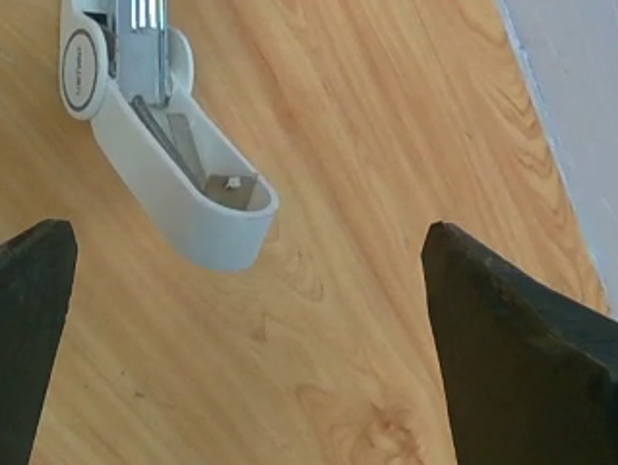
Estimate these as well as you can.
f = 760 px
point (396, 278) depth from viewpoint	11.8 in
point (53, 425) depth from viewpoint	8.4 in
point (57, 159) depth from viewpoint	7.9 in
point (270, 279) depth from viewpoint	10.1 in
